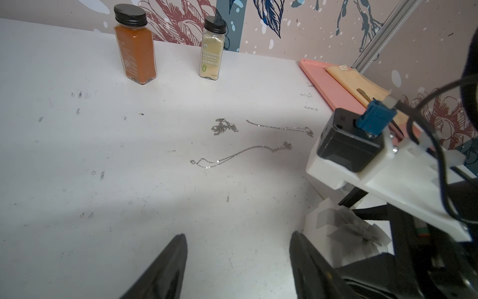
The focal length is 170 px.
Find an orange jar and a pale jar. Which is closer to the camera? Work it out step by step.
Orange jar: at (134, 49), depth: about 27.1 cm
Pale jar: at (212, 51), depth: about 34.0 cm
Depths: 27.1 < 34.0
Closer to the camera: orange jar
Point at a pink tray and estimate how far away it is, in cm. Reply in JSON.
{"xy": [328, 88], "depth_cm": 51.6}
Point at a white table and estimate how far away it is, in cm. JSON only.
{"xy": [103, 207], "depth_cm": 18.7}
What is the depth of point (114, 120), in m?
0.257
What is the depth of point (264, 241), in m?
0.210
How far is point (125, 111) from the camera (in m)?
0.273
